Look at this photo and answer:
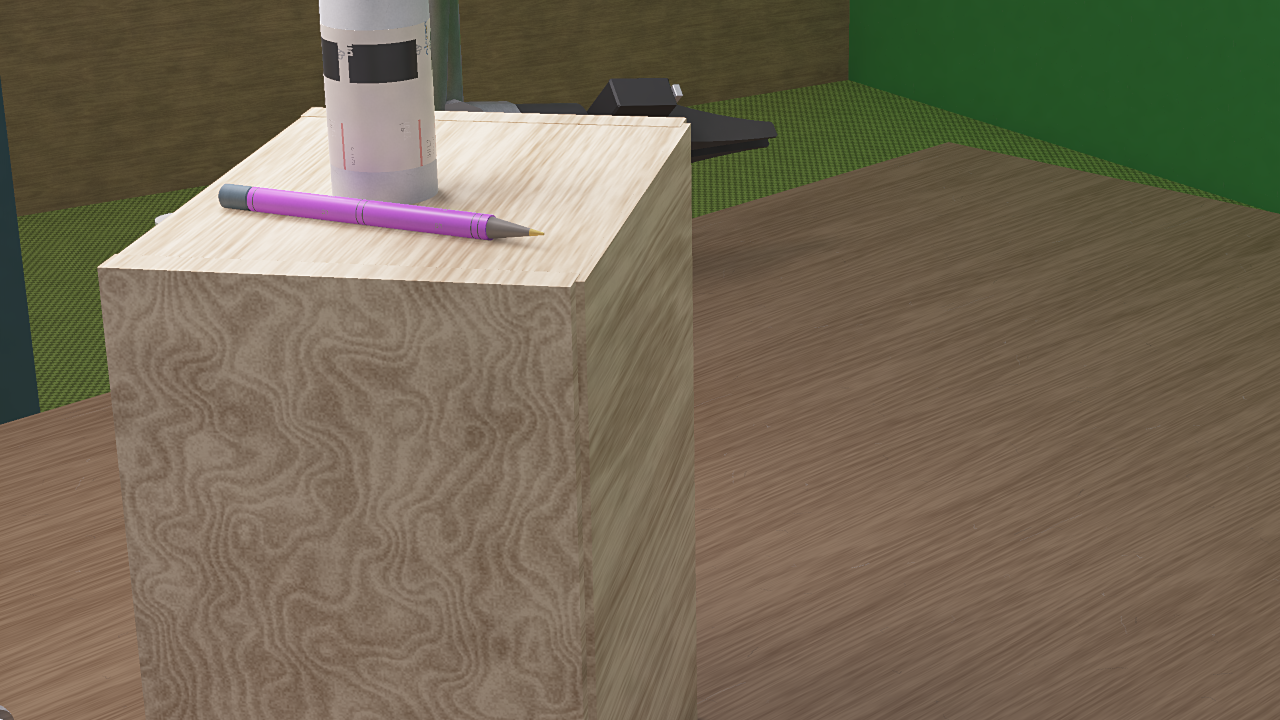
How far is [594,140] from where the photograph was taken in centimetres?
101.9

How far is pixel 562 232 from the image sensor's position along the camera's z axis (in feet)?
2.903

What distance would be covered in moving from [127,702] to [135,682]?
0.073 ft

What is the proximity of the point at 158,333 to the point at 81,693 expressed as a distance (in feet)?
1.335

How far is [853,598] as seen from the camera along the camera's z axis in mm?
1288

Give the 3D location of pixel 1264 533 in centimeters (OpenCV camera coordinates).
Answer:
(37.9, 10.5, 136.1)

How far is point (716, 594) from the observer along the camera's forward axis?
1296 millimetres

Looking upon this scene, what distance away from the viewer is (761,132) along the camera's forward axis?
178.8cm

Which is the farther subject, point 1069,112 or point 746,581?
point 1069,112

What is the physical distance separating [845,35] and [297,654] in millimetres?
5096

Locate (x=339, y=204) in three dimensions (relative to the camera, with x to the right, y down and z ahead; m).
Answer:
(-0.120, -0.062, 0.898)

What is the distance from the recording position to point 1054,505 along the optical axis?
1.406 meters

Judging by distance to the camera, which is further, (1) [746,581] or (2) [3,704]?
(1) [746,581]

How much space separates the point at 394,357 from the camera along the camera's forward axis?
0.842 meters

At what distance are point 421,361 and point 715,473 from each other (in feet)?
2.105

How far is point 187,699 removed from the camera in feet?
2.991
